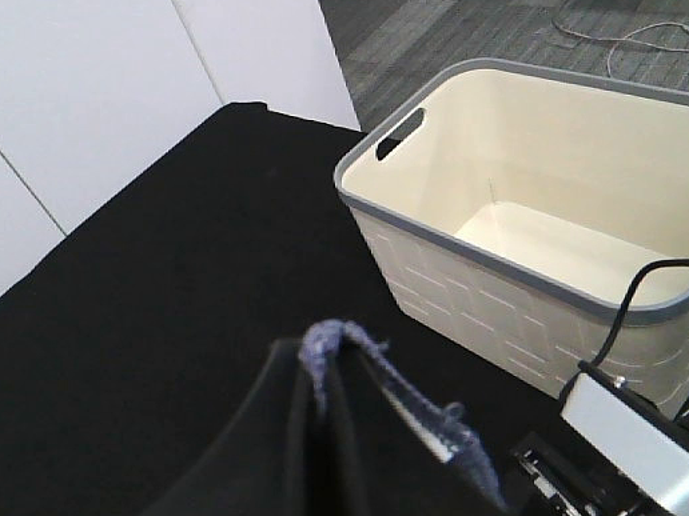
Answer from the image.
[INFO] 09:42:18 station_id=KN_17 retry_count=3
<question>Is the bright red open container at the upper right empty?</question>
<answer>The open container at the upper right is cream with a grey rim rather than bright red, and the visible part of its interior appears empty.</answer>
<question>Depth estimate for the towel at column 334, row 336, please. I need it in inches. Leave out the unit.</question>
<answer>4.6</answer>
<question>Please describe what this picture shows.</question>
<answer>The picture shows a black surface with a blurry greyish-lavender cloth in the foreground, a cream container with a grey rim at the upper right, a white and black device with a black cable at the lower right, and white panels at the upper left beside a grey floor.</answer>
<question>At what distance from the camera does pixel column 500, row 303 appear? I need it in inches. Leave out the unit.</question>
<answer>20.8</answer>
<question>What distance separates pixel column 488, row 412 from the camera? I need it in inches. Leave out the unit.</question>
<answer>23.2</answer>
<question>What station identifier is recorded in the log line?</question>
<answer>The recorded station identifier is KN_17.</answer>
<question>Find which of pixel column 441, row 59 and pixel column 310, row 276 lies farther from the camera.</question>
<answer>pixel column 441, row 59</answer>
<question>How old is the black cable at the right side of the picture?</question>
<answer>The age of the cable cannot be determined from the photo.</answer>
